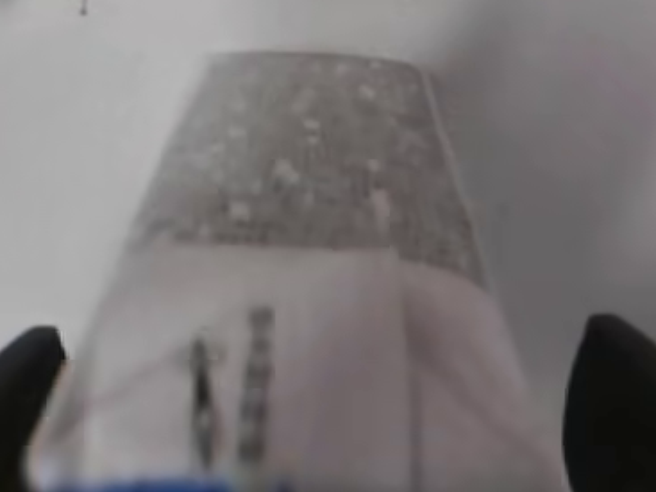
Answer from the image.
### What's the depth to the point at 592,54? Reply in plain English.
Depth: 126 mm.

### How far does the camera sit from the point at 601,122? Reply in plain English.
It's about 130 mm away.

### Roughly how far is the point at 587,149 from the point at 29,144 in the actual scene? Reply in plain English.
My estimate is 84 mm.

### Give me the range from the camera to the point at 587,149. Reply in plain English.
The camera is 132 mm from the point at 587,149.

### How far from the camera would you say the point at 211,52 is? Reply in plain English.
Roughly 126 mm.

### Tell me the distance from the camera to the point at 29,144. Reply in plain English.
It's about 133 mm away.

